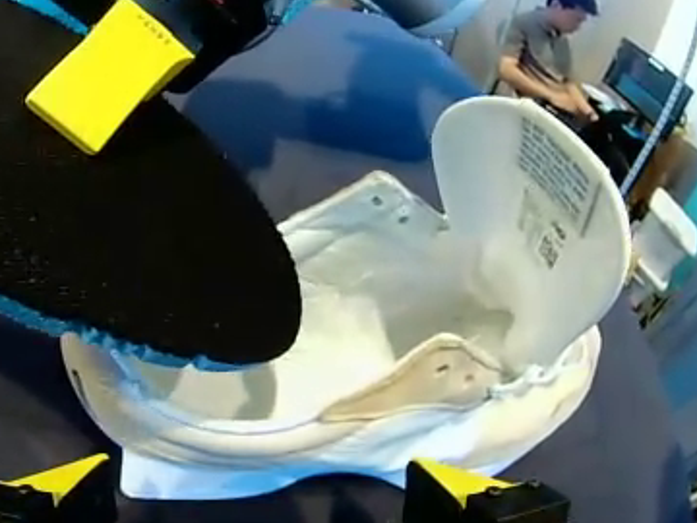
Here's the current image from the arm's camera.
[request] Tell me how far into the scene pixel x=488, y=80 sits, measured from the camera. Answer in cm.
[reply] 185.4 cm.
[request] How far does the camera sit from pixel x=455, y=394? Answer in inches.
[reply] 4.8 in.
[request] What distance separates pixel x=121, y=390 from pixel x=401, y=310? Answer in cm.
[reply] 14.2 cm.
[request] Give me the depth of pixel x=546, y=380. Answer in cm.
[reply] 18.5 cm.
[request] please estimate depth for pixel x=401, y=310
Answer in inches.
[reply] 8.2 in.
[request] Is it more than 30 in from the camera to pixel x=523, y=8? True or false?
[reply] True.
